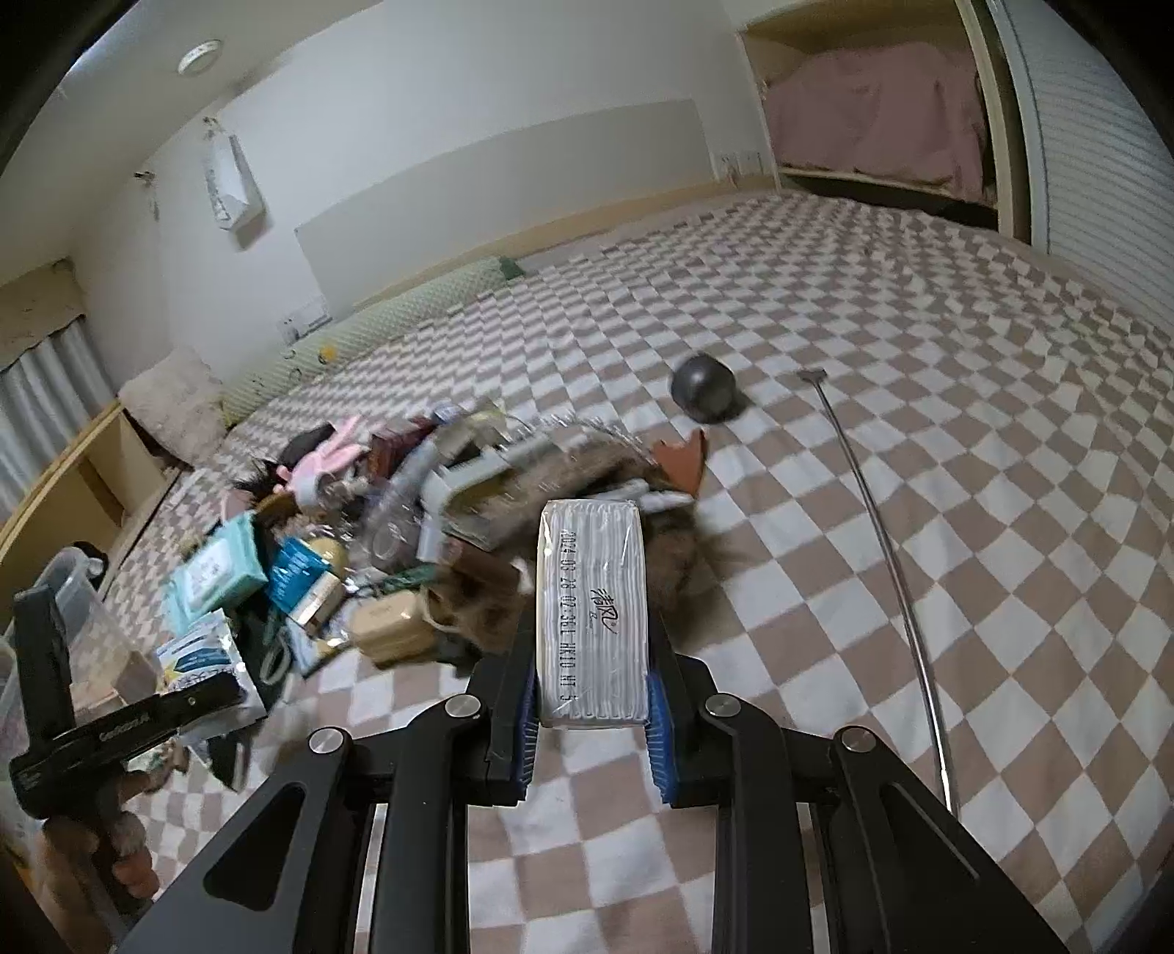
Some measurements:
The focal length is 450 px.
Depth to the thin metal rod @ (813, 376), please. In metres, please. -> It's roughly 0.388 metres from the lens.
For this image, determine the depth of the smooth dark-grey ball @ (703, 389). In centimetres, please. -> I'd estimate 36.7 centimetres.
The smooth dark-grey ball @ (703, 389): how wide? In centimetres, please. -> My estimate is 5.8 centimetres.
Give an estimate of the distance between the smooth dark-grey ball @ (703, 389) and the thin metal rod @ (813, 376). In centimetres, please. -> It comes to 12.5 centimetres.
